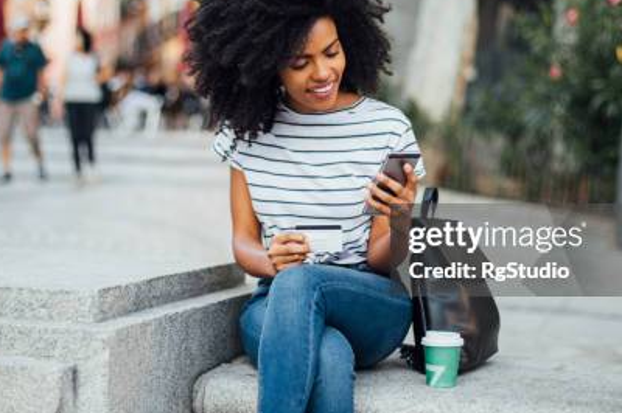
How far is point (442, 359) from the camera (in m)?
2.818
